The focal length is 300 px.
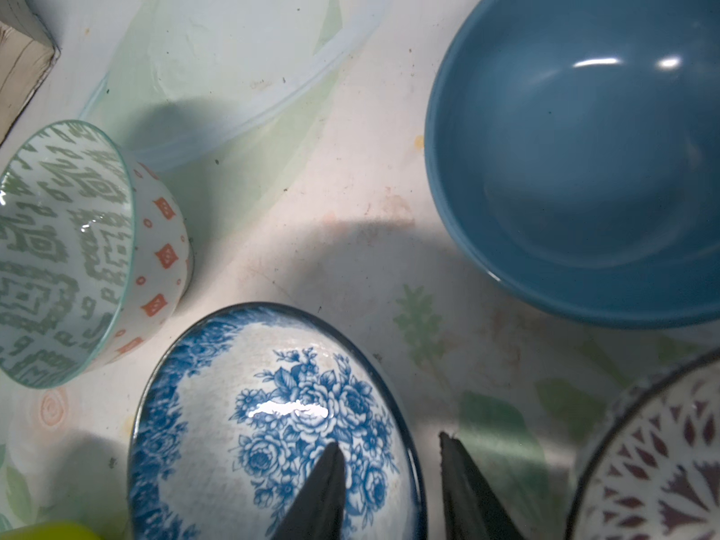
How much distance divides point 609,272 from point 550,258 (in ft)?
0.064

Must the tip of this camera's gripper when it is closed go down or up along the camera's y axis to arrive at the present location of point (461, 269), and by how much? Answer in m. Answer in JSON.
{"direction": "up", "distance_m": 0.053}

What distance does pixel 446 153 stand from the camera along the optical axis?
0.345 ft

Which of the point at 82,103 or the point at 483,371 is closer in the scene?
the point at 483,371

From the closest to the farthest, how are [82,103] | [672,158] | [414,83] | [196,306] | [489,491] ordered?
1. [489,491]
2. [672,158]
3. [414,83]
4. [196,306]
5. [82,103]

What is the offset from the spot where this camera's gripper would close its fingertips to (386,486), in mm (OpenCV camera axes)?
(3, 27, 24)

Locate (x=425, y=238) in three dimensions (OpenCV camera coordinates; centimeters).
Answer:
(3.2, -1.4, 14.3)

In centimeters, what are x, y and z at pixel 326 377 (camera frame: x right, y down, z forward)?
(-1.4, 4.3, 13.0)

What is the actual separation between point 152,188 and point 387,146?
11.3cm

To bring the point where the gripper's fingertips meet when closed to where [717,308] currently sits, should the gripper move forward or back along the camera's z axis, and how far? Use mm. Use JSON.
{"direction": "back", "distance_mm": 22}

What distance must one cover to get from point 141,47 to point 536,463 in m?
0.348

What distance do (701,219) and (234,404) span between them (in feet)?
0.629

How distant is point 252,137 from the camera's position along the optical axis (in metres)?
0.190

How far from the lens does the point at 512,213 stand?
0.397 ft

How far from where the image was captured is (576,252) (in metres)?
0.112

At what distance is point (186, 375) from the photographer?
0.413 ft

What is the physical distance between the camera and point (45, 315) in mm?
180

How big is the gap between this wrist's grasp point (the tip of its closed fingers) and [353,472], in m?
0.047

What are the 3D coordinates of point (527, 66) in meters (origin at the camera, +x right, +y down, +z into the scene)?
(0.067, -0.075, 0.117)

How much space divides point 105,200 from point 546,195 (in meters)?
0.237

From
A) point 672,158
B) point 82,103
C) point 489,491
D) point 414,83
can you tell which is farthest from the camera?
point 82,103

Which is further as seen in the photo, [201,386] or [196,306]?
[196,306]

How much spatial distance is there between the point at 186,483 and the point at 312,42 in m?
0.218

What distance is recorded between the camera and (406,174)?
0.492 ft

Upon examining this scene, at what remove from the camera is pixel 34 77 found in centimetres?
28.1

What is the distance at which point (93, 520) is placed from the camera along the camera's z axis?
212mm

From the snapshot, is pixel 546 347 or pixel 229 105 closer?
pixel 546 347
